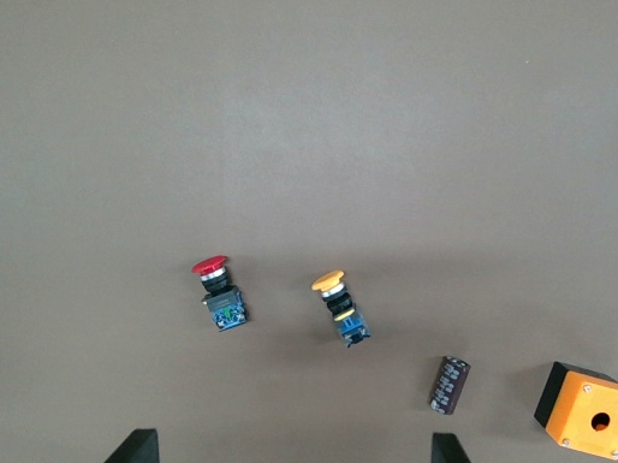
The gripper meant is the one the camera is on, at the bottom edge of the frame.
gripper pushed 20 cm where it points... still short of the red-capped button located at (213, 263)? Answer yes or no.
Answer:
Yes.
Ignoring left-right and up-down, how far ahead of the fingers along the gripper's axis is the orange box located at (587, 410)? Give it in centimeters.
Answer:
About 31.8 cm.
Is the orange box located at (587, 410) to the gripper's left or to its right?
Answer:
Right.
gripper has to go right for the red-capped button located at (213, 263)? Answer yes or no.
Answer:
No.
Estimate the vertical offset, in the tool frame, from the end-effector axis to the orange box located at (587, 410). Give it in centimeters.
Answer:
Down 12.4 cm.
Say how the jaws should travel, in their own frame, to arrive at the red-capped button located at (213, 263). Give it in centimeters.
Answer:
Left 11.1 cm; up 3.2 cm; forward 34.1 cm.
